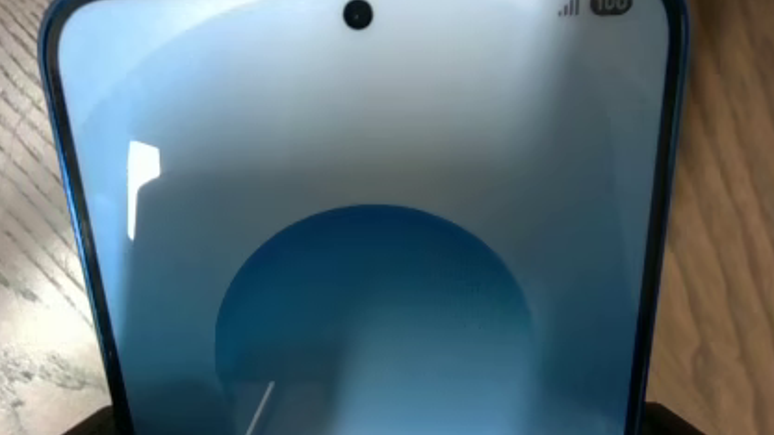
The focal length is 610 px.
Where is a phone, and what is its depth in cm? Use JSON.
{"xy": [366, 138], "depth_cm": 7.2}
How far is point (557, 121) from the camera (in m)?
0.071
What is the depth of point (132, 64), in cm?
7.0
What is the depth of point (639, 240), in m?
0.075
